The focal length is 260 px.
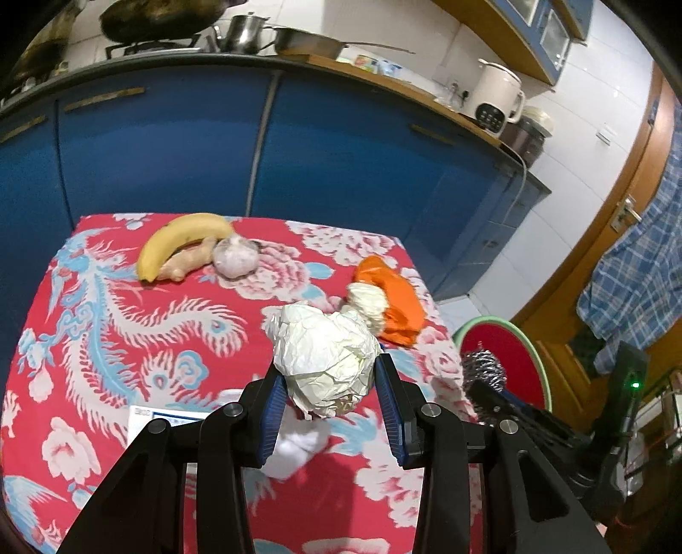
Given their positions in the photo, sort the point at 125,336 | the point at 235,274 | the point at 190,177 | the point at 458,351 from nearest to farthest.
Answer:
1. the point at 125,336
2. the point at 235,274
3. the point at 458,351
4. the point at 190,177

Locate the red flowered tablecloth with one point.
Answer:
(107, 341)

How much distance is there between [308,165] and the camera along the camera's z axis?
46.5 cm

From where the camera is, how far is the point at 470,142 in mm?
549

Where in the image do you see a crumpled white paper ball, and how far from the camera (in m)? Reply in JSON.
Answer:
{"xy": [324, 354], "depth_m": 0.100}

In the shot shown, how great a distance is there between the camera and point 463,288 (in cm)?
129.8

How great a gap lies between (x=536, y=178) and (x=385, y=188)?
72.8 centimetres

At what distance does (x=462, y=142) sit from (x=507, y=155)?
0.22m

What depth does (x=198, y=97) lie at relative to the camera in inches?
11.06

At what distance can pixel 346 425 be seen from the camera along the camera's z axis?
214 millimetres

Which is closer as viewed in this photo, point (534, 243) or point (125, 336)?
point (125, 336)

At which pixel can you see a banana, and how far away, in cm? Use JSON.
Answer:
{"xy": [179, 240], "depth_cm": 27.8}

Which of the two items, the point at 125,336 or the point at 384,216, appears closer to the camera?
the point at 125,336

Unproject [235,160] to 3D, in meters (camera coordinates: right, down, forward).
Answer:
(-0.174, -0.229, 0.396)

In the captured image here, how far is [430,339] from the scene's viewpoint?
1.049ft

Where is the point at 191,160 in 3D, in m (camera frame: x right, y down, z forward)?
(-0.242, -0.221, 0.357)

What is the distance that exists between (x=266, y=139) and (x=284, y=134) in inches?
1.26

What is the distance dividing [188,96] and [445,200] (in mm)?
695

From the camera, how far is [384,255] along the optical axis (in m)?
0.42

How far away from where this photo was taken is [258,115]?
0.35 meters
